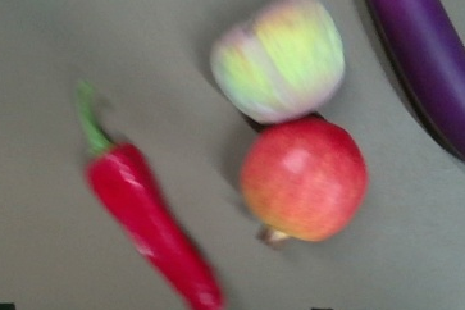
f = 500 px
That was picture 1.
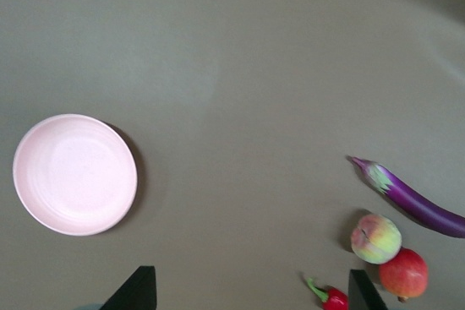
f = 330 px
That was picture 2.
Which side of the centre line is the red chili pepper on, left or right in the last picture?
right
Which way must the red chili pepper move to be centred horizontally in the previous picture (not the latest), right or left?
right
